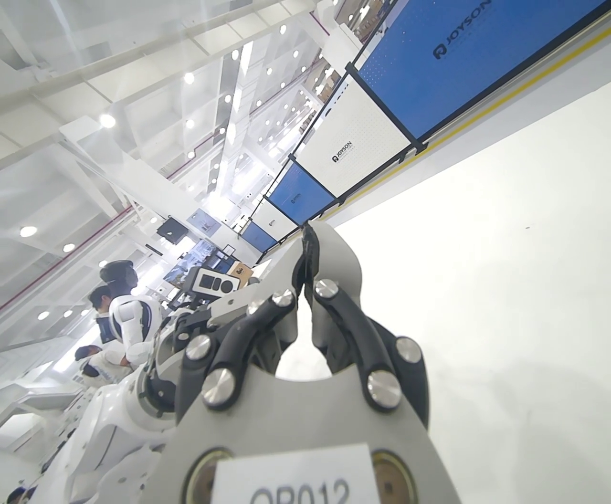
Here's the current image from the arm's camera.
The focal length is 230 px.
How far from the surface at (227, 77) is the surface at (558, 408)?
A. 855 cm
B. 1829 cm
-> A.
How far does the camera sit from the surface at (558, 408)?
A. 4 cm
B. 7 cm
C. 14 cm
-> C.
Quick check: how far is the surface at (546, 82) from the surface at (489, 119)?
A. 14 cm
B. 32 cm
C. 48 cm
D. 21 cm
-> B.
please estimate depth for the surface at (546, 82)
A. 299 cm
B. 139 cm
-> B.
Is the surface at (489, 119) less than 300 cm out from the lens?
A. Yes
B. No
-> A.
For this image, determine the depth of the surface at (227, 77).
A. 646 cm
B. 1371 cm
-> A.
